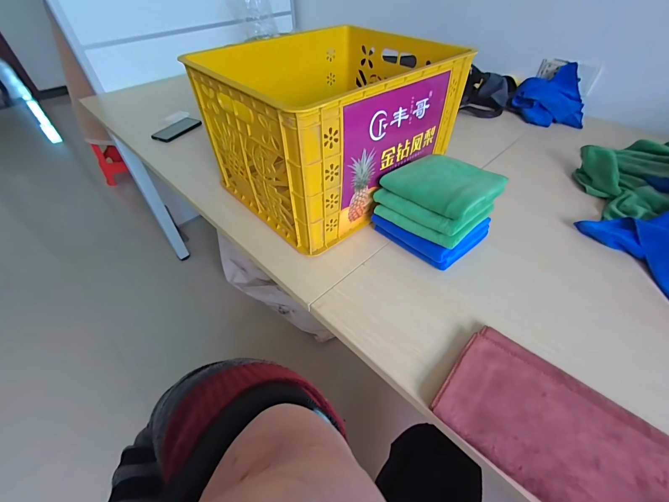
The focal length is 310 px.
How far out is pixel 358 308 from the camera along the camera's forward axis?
1.688 feet

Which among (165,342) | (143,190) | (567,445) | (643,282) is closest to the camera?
(567,445)

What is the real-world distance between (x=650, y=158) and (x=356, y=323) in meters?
0.92

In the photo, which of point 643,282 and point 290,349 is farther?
point 290,349

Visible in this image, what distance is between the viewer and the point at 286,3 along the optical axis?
187.3cm

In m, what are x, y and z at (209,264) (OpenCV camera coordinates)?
(-0.787, 0.083, 1.920)

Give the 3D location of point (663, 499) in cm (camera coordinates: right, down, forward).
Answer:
(35.3, 26.6, 32.7)

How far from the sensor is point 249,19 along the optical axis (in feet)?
4.74

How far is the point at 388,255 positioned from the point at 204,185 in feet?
2.44

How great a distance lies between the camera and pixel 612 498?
0.33m

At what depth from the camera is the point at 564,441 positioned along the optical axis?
1.193 ft

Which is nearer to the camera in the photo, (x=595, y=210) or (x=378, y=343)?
(x=378, y=343)

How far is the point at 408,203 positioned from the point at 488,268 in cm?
19.4

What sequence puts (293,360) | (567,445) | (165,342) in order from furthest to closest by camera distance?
(165,342) → (293,360) → (567,445)

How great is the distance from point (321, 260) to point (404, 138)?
0.941ft

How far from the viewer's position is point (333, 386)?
1116 millimetres

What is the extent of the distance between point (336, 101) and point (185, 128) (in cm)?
79.9

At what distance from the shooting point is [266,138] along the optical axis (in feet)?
1.66

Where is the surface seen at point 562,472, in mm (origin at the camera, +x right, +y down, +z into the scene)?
(254, 247, 340)

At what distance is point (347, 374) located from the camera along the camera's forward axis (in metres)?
1.10

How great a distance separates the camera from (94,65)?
54.01 inches

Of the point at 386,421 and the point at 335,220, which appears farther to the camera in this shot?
the point at 386,421

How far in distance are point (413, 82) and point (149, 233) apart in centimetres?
174.5
